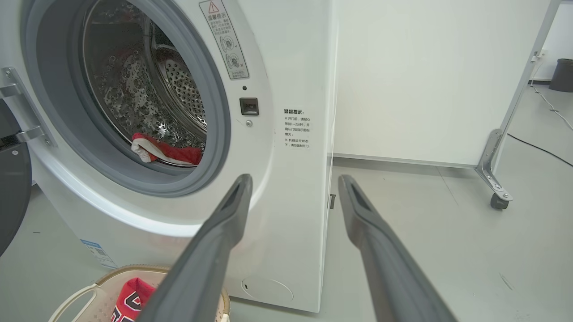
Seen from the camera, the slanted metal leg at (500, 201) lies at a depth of 719 millimetres.
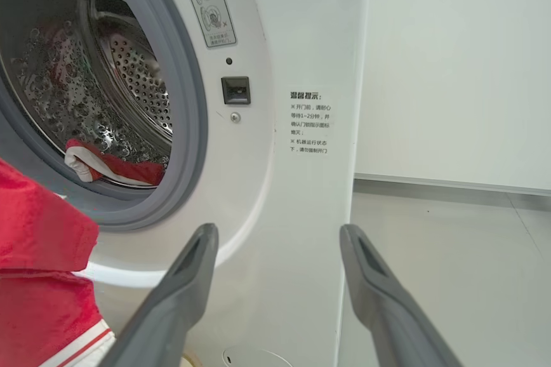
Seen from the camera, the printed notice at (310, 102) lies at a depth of 220 millimetres.
